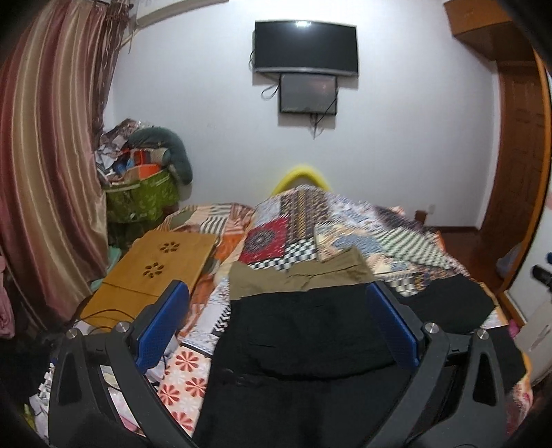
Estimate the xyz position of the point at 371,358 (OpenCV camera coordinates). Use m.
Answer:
(0.137, 0.198, 0.239)

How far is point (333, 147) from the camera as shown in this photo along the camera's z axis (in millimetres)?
1435

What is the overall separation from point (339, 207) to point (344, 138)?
877mm

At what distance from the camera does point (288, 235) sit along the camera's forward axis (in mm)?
650

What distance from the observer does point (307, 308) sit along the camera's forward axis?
0.36 m

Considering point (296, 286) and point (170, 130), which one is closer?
point (296, 286)

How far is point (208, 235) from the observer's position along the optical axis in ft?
2.58

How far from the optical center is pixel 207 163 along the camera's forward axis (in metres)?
1.52

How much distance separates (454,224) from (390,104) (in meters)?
1.42

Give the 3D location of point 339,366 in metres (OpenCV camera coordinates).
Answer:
(0.089, 0.205, 0.242)

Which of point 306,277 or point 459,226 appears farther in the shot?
point 459,226

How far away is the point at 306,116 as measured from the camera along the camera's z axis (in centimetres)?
134.8

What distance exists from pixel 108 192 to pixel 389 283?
1673 millimetres

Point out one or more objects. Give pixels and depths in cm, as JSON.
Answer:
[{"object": "bed", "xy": [380, 234], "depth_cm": 60.1}, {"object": "tv", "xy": [305, 47], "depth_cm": 104.9}]

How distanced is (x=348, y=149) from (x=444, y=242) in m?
1.27

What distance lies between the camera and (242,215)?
99.9 centimetres

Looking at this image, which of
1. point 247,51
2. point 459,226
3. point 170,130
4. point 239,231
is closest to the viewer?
point 239,231

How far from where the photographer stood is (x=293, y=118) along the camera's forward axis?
4.464 feet
